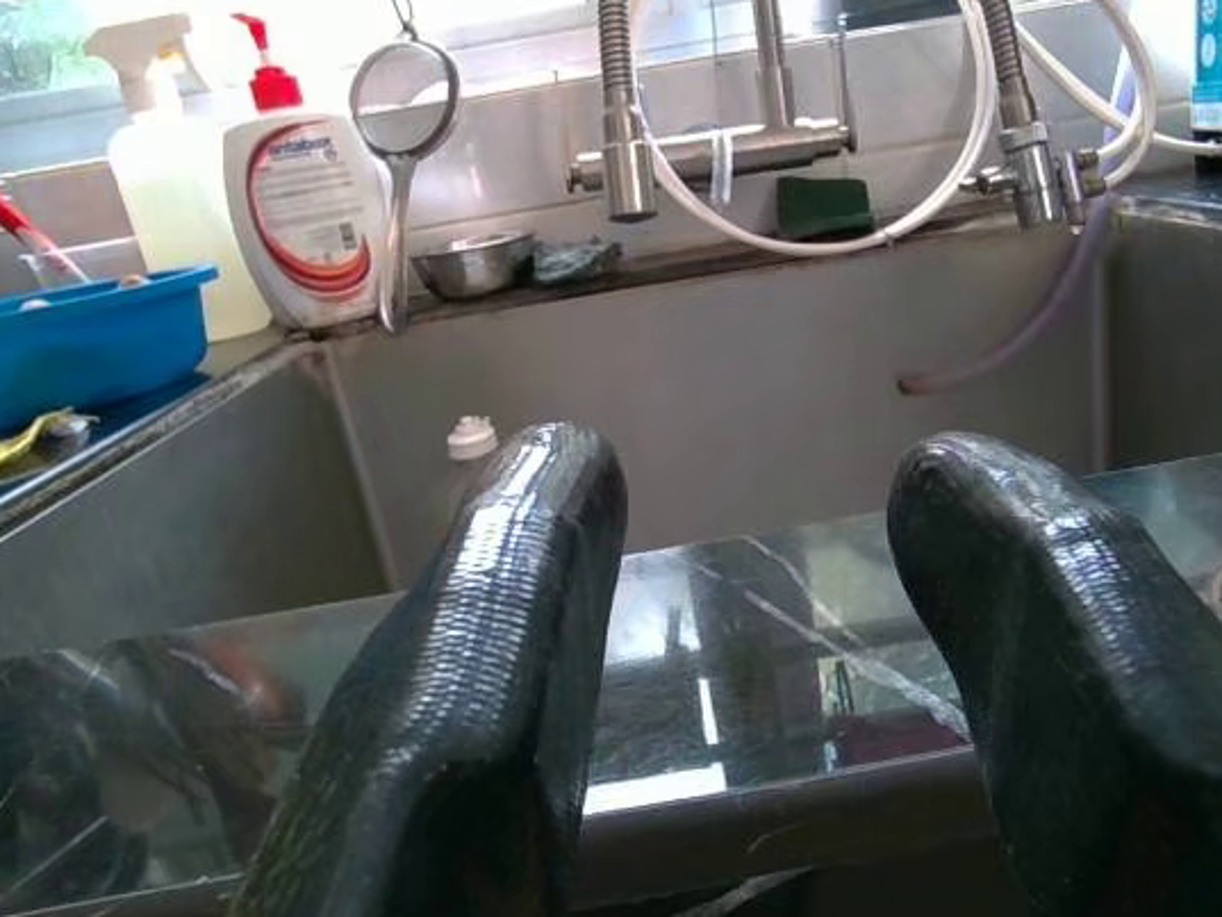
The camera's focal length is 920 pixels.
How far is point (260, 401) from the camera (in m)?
0.50
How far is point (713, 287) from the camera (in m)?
0.58
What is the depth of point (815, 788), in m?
0.12
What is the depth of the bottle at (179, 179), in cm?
59.8
